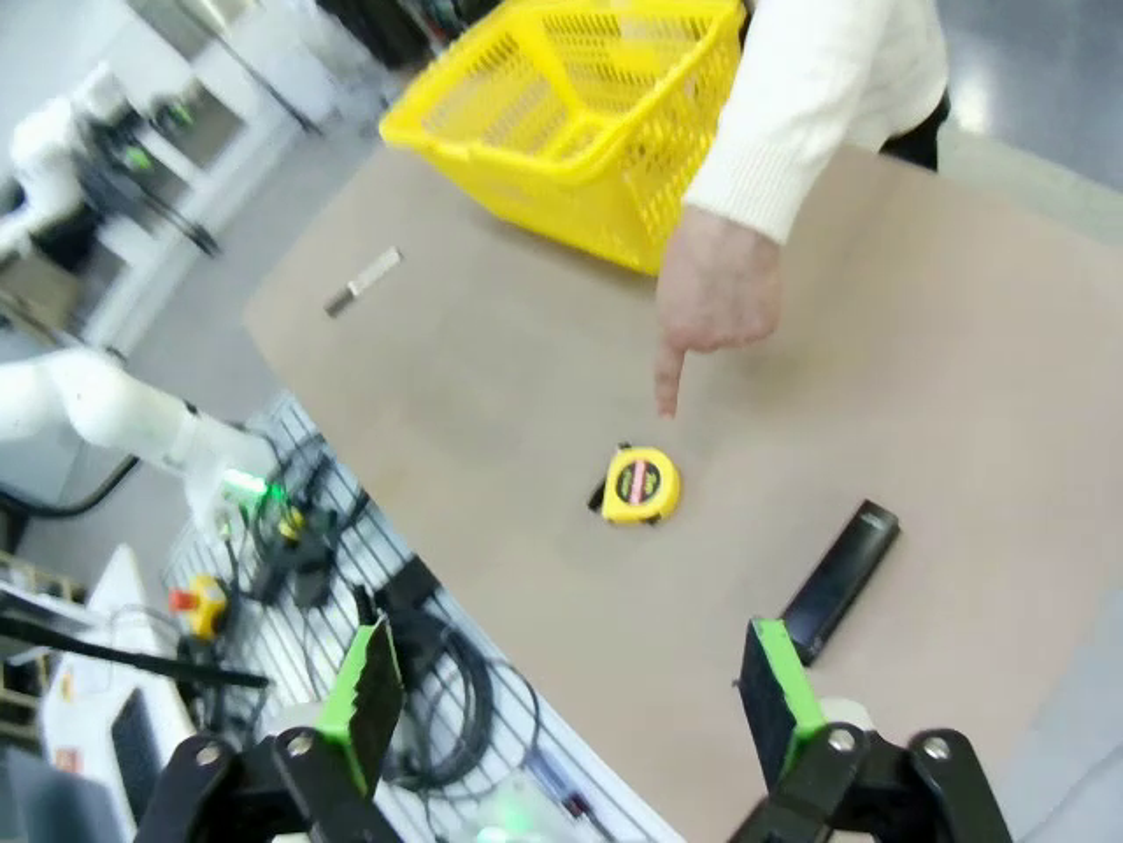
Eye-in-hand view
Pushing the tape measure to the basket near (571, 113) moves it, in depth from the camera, farther
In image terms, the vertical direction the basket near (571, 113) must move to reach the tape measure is down.
